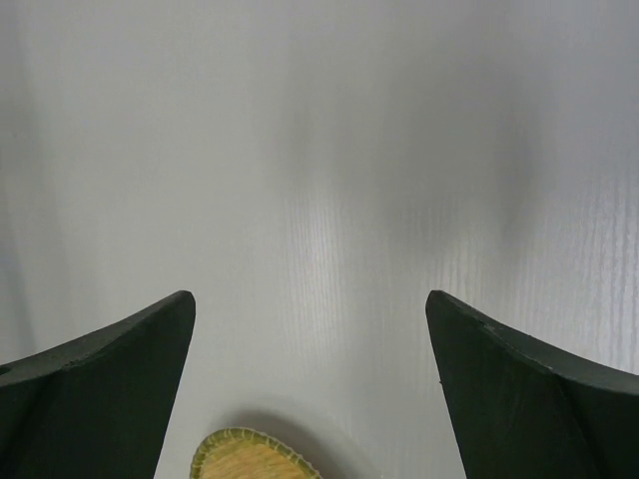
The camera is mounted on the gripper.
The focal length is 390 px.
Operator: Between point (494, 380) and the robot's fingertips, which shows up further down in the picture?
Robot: Point (494, 380).
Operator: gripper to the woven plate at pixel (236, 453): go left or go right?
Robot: Left.
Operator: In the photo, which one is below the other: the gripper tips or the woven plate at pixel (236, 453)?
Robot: The woven plate at pixel (236, 453).
